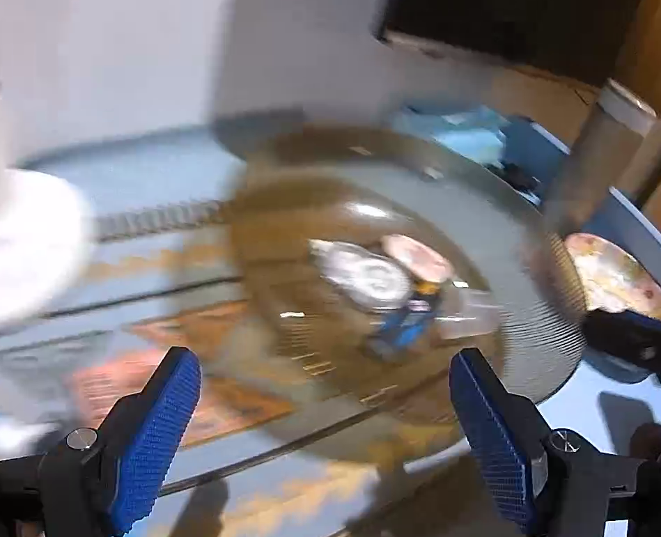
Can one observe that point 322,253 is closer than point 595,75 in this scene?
Yes

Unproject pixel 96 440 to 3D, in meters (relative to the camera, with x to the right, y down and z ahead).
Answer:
(-0.047, 0.036, 0.073)

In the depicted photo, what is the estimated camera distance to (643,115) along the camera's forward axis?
334mm

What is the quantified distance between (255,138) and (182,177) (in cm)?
9.1

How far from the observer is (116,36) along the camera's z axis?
276 mm

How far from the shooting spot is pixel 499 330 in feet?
1.081

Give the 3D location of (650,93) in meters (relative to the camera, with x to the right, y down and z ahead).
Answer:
(0.627, -0.326, 0.609)

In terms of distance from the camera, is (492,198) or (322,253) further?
(492,198)

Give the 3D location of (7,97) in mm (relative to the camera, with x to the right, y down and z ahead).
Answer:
(-265, -135, 256)

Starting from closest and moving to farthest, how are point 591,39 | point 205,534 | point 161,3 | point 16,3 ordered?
point 205,534 < point 16,3 < point 161,3 < point 591,39

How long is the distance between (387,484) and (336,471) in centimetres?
3.2

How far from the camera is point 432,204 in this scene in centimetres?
40.2

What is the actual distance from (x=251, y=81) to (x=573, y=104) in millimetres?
649

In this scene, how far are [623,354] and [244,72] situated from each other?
0.371 metres

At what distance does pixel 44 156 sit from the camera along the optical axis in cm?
31.2

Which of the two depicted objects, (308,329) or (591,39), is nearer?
(308,329)

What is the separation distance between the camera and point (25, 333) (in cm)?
22.1

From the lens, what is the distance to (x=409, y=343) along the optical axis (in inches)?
11.82

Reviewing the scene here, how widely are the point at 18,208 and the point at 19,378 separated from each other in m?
0.137

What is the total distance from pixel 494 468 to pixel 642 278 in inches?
19.07

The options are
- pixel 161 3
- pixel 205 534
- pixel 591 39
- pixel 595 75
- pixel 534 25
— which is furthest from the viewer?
pixel 595 75

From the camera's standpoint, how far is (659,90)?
0.621m

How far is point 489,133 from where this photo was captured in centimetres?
49.0
